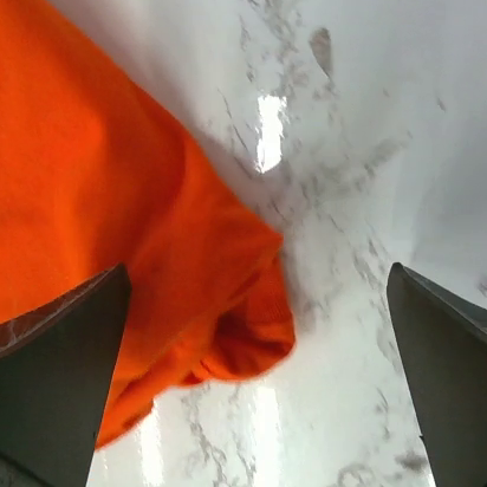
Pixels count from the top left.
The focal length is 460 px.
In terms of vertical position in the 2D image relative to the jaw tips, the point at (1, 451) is further down.
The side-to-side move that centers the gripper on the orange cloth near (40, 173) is 79 millimeters to the left.
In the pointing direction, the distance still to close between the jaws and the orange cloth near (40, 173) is 41 millimeters.
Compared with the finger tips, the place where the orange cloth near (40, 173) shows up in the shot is higher.
